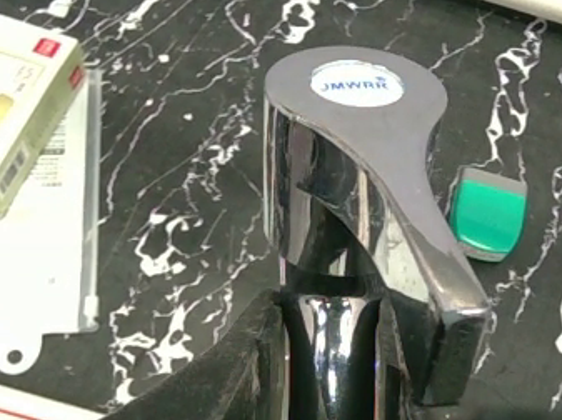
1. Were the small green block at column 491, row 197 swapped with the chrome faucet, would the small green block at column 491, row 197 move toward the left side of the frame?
yes
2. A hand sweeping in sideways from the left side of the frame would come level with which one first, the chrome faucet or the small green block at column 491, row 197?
the chrome faucet
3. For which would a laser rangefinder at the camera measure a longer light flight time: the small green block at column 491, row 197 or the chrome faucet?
the small green block
